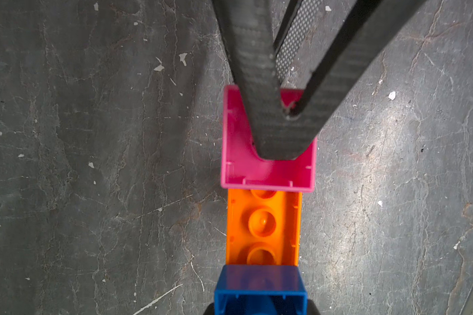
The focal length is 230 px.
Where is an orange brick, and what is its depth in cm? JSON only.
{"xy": [264, 213], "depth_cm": 9.8}
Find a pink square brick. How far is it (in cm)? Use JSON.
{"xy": [248, 172], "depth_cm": 8.5}
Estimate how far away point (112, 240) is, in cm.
23.1
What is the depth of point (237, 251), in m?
0.101
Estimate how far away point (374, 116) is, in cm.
21.9
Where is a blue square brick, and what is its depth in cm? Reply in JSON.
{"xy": [259, 294], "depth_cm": 7.8}
